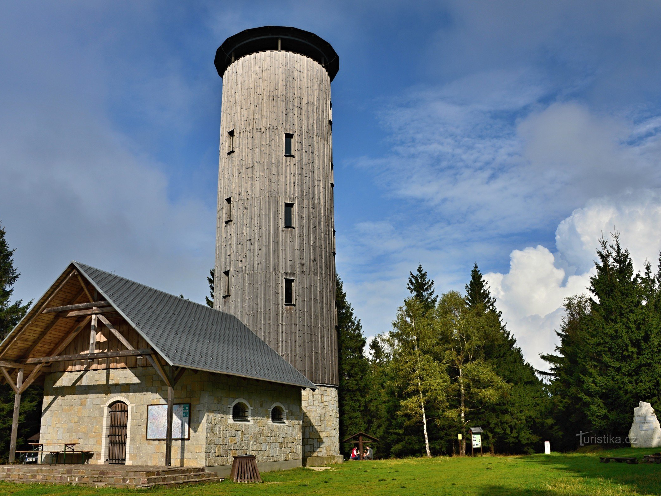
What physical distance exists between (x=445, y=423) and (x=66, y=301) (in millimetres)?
24572

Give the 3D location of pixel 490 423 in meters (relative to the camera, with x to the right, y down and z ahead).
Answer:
(10.96, 12.02, 36.33)

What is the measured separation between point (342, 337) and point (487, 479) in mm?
25962

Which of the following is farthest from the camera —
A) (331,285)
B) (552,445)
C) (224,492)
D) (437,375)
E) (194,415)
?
(552,445)

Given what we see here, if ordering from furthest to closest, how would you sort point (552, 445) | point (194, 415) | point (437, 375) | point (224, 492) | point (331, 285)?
point (552, 445) > point (437, 375) > point (331, 285) > point (194, 415) > point (224, 492)

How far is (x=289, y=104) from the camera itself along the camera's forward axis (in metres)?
27.1

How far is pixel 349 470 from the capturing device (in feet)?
66.7

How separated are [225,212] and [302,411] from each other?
10.3 m

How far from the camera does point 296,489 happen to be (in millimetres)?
13375

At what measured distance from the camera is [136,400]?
17540mm

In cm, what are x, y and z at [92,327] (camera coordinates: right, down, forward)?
(-797, 266, 1794)

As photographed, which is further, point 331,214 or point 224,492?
point 331,214

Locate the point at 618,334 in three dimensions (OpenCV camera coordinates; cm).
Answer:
(1666, 499, 3057)

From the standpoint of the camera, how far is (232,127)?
2746 cm

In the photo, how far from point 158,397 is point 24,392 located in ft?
45.8

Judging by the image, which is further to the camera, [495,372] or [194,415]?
[495,372]

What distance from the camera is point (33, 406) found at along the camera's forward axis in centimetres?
2604

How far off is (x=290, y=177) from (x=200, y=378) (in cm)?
1226

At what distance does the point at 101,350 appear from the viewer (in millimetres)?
18597

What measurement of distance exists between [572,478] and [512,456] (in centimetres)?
1793

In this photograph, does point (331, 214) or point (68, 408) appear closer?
point (68, 408)

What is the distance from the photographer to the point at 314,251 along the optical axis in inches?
1013

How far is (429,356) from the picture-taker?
3285 cm
